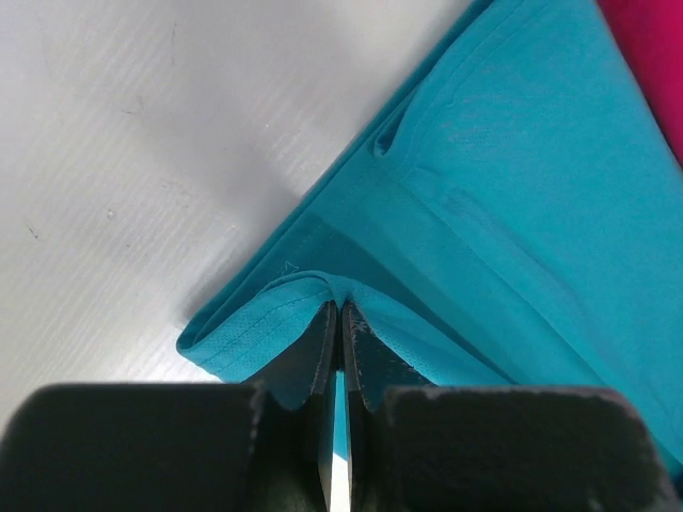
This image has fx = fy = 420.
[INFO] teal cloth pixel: (512,213)
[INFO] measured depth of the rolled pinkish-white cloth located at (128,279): not in the image
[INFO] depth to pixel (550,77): 17.0 centimetres
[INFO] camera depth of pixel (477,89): 16.7 centimetres
